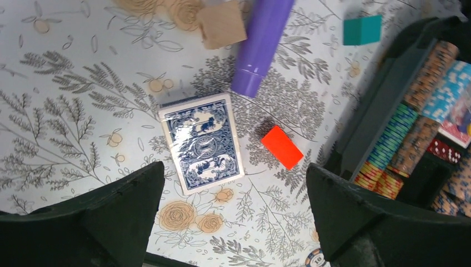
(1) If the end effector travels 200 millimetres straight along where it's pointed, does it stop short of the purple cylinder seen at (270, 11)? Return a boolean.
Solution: False
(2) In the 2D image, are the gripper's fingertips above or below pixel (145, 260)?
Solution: Above
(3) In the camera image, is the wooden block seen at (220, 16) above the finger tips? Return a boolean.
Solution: True
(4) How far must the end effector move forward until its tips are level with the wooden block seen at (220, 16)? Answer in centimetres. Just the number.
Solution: 10.4
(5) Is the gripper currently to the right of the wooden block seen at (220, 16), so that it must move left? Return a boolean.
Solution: True
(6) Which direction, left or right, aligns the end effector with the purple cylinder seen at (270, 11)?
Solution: right
